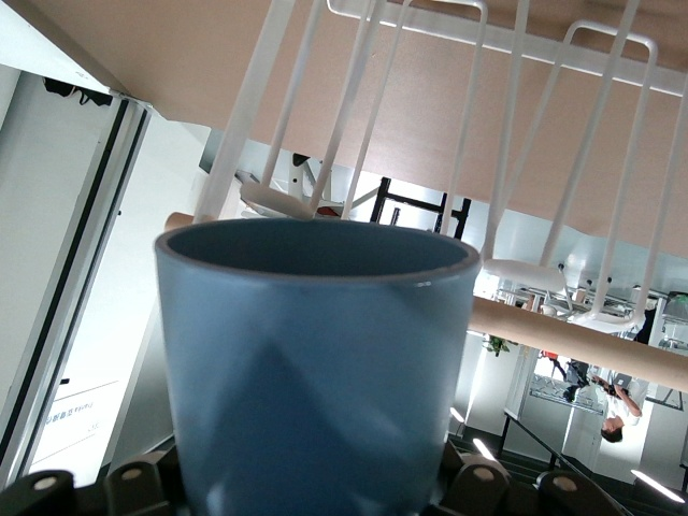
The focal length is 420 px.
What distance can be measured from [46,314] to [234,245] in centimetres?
57.8

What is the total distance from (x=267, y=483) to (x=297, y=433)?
0.047ft

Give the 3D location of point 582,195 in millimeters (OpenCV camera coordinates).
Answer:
(251, -72, 443)

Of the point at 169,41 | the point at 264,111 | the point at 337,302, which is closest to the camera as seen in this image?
the point at 337,302

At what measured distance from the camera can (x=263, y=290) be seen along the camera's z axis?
0.241ft

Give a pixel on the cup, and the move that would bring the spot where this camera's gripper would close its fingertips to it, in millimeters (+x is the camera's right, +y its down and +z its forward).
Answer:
(312, 355), offset (4, -45, -87)

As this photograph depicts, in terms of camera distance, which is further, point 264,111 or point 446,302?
point 264,111

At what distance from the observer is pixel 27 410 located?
0.550 metres

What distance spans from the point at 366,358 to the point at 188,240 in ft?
0.197

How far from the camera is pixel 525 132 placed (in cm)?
34.0

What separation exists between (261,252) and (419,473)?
79mm

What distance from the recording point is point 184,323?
0.276 ft

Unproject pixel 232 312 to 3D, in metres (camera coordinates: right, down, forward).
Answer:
(-0.021, 0.009, 0.076)

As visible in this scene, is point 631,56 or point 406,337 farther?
point 631,56

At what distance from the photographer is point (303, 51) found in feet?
0.596

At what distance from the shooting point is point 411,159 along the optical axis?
48.0 centimetres

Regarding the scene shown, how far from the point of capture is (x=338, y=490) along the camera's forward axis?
0.088m

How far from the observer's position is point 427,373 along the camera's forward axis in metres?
0.088
